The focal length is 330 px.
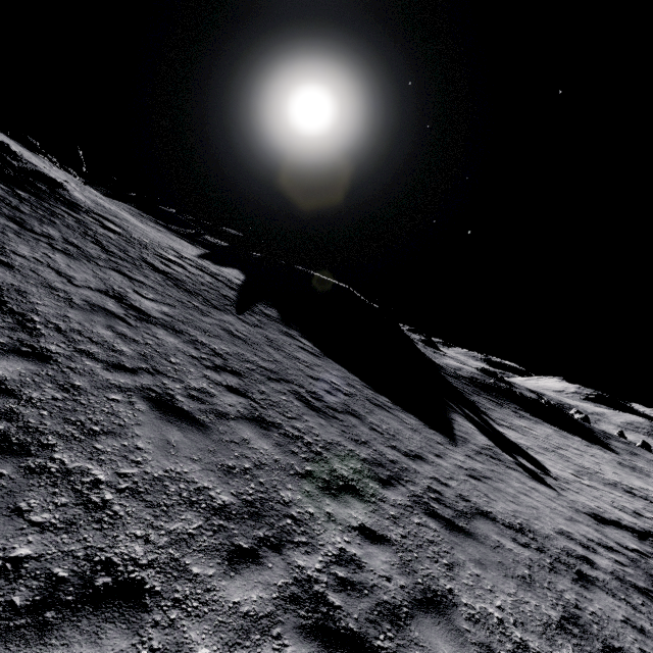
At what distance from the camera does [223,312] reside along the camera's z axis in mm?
13570

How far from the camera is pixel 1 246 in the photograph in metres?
8.47

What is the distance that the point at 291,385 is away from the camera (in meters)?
9.84

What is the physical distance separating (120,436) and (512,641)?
614 centimetres

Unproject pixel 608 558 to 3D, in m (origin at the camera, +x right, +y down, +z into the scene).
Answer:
(7.61, 6.27, 8.81)

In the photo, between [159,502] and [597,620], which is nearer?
[159,502]

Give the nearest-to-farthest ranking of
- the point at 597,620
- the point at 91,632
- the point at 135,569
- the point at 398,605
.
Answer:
the point at 91,632 → the point at 135,569 → the point at 398,605 → the point at 597,620

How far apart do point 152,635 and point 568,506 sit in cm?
1397

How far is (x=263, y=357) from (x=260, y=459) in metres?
5.43

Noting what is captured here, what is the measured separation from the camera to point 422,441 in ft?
36.6

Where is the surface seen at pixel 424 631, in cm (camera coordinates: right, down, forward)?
(121, 374, 401)

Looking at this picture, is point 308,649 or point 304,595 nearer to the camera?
point 308,649

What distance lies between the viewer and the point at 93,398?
5012 mm

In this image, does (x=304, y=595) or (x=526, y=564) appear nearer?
(x=304, y=595)

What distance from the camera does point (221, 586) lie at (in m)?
3.39

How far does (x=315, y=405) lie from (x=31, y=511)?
668 cm

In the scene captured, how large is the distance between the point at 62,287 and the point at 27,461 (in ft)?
19.9

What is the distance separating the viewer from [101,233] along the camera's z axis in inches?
611

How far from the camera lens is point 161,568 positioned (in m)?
3.26

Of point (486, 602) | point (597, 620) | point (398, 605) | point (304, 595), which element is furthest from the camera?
point (597, 620)

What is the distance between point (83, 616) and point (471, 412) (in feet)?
74.9

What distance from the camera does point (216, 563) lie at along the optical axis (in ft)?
11.8

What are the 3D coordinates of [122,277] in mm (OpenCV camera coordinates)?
(-6970, -1694, 11180)
